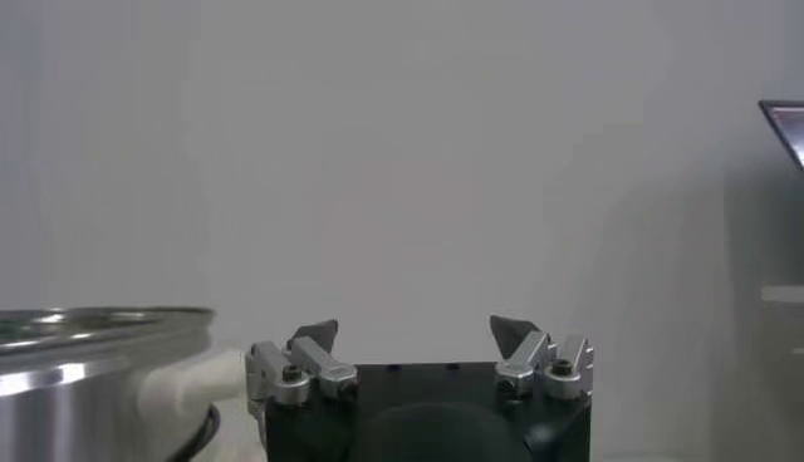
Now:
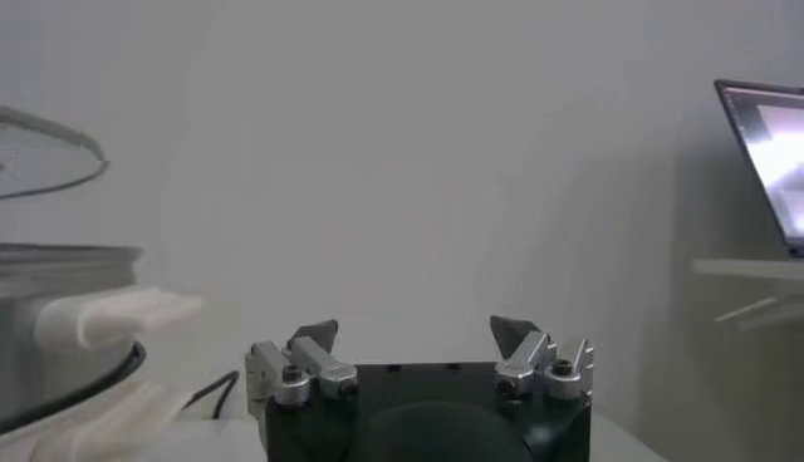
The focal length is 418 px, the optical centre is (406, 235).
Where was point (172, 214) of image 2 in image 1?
[226, 268]
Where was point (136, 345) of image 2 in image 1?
[211, 407]
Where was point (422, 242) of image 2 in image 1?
[470, 285]
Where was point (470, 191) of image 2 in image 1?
[514, 231]
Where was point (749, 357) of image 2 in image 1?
out of view
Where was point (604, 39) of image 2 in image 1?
[639, 73]
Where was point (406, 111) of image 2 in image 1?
[446, 156]
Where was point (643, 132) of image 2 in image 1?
[688, 161]
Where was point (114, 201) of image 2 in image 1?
[173, 258]
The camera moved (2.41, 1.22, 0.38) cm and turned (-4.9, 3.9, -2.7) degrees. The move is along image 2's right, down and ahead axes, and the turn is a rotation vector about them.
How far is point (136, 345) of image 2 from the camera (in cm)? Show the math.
Match in image 1: (211, 407)
Lens distortion: small
Without the rotation = (211, 407) rotated by (4.9, -3.9, 2.7) degrees = (175, 362)
Parallax in x = 175 - 136 = 39 px
Pixels from centre = 175 - 406 = -231 px
Depth = (focal length · move right - pixels from centre · move ahead) / parallax = (418 · 2.41 - (-231) · 0.38) / 39 = (1007.38 - (-87.78)) / 39 = 1095.16 / 39 = 28.1 cm
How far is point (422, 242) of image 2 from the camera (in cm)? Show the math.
Match in image 1: (470, 285)
Lens distortion: small
Without the rotation = (470, 285) rotated by (4.9, -3.9, 2.7) degrees = (439, 251)
Parallax in x = 439 - 422 = 17 px
Pixels from centre = 439 - 406 = 33 px
Depth = (focal length · move right - pixels from centre · move ahead) / parallax = (418 · 2.41 - 33 · 0.38) / 17 = (1007.38 - 12.54) / 17 = 994.84 / 17 = 58.5 cm
